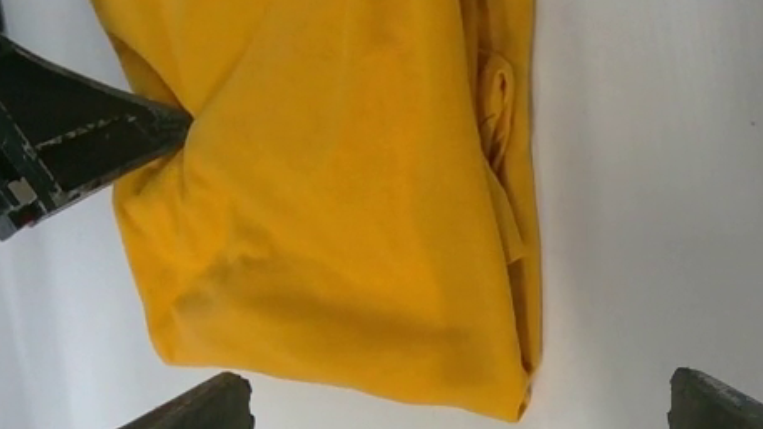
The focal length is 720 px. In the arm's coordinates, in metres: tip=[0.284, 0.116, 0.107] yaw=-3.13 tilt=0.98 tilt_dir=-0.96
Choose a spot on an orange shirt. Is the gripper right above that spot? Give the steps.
Orange shirt: at (333, 152)
Where the gripper would land: (656, 331)
Error right in the picture ≈ -0.122 m
Error up in the picture ≈ 0.058 m
Picture right, in the arm's axes = (cos(yaw), sin(yaw)) = (cos(-3.13), sin(-3.13)) = (-1.000, -0.012)
Picture up, in the arm's axes = (-sin(yaw), cos(yaw)) = (0.012, -1.000)
Move = error right × picture right + error up × picture up = -0.122 × (-1.000, -0.012) + 0.058 × (0.012, -1.000) = (0.123, -0.057) m
New position = tip + move = (0.284, 0.116) + (0.123, -0.057) = (0.407, 0.059) m
Length of the move = √(0.123² + (-0.057)²) = 0.136 m
Lined up (within 0.02 m)? 0.136 ≥ 0.02, so no
